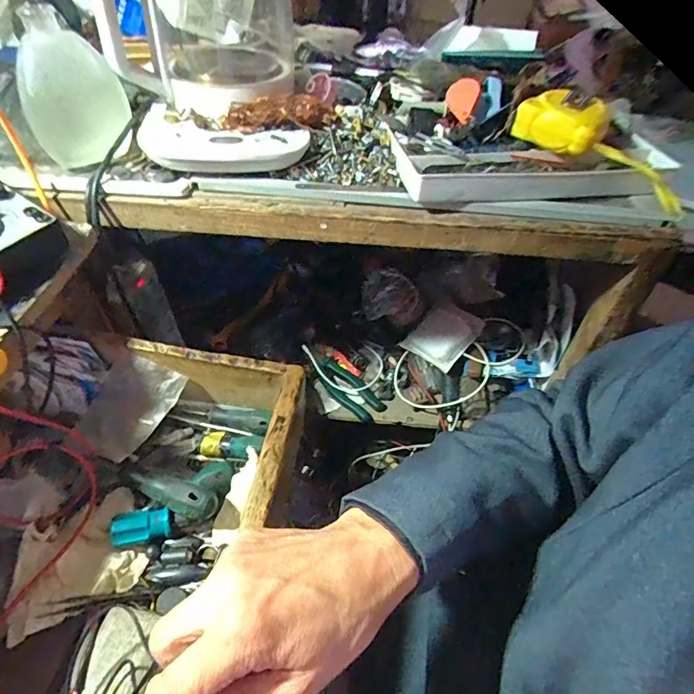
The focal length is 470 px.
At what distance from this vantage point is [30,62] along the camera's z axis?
0.409 m

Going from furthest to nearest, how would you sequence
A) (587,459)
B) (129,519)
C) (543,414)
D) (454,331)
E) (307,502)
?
(307,502) → (454,331) → (129,519) → (543,414) → (587,459)

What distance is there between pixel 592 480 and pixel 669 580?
11.3 cm

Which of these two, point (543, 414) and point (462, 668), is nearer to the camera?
point (543, 414)

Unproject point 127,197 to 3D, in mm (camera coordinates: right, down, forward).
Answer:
(-216, -147, 458)

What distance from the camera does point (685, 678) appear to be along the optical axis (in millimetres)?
203

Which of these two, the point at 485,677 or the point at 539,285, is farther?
the point at 539,285

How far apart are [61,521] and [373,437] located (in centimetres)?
63.1

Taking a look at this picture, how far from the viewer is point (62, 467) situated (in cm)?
42.4

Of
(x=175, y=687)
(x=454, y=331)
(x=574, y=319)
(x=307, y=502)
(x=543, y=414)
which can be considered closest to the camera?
(x=175, y=687)

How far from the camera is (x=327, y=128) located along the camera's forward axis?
48.8cm

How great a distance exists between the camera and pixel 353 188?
1.498ft

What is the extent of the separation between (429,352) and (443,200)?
33.8 cm

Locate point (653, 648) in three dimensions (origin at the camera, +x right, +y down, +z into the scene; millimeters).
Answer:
(140, 138, 213)

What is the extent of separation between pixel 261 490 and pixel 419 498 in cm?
13.8

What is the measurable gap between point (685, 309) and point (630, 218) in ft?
0.393

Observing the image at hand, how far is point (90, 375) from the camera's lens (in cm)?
45.4

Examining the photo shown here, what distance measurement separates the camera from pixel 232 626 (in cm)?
21.8

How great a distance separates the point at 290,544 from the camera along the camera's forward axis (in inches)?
10.46

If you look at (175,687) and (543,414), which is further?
(543,414)

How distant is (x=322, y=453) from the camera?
98.0 cm

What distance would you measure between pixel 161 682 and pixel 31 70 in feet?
1.593

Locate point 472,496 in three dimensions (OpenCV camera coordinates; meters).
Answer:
(0.082, 0.098, 0.305)
